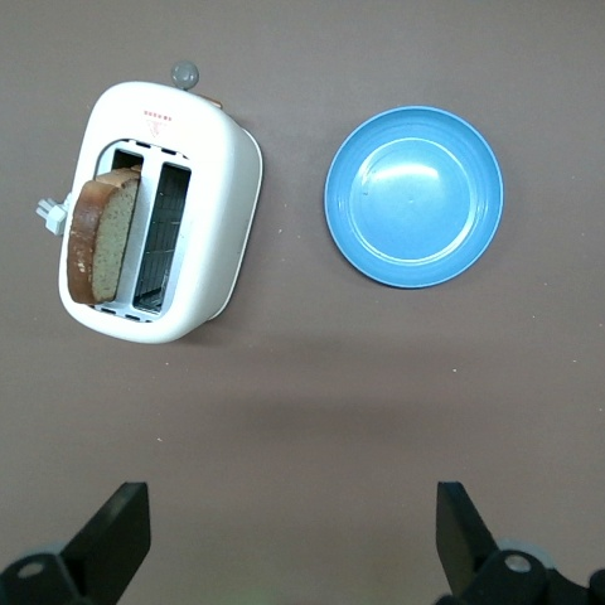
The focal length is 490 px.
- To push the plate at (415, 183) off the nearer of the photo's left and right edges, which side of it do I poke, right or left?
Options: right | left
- left
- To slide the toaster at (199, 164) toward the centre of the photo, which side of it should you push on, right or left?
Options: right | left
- left
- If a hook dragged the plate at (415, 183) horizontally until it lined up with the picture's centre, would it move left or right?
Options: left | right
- left
